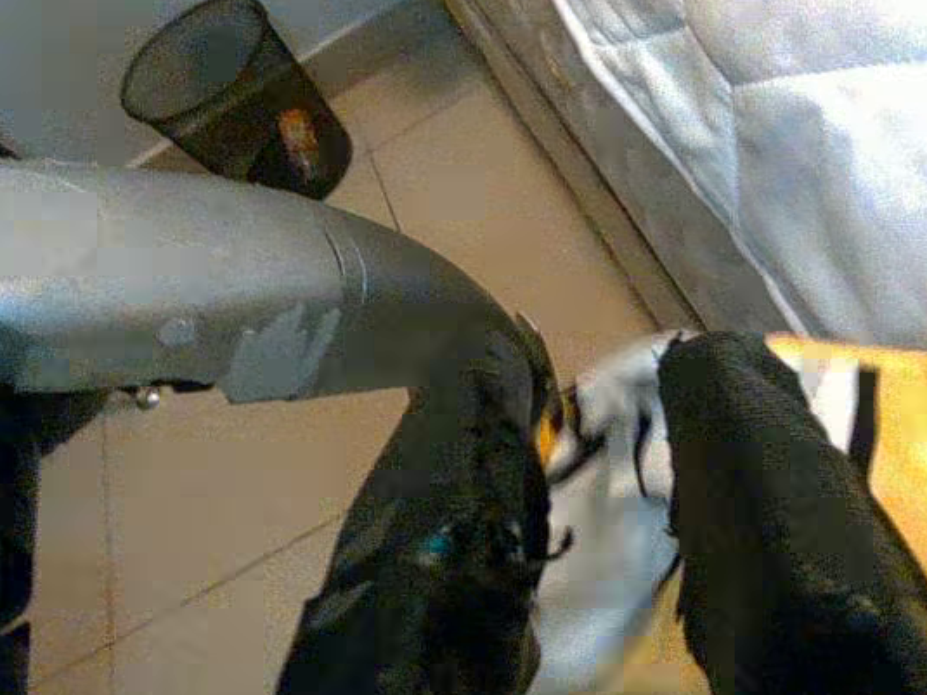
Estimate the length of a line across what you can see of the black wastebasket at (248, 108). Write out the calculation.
True span ≈ 20.5 cm
Edges: (185, 152), (305, 70)
Span in pixels = √((305 - 185)² + (152 - 70)²) = 145 px
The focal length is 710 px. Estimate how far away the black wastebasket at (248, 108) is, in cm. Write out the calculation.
Depth = focal length × true span / span in pixels = 710 × 20.5 / 145 = 100.4 cm
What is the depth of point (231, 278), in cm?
29.6
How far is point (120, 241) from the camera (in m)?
0.27
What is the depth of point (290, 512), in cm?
88.9
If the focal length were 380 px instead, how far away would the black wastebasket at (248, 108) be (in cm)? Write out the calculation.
Depth = focal length × true span / span in pixels = 380 × 20.5 / 145 = 53.7 cm
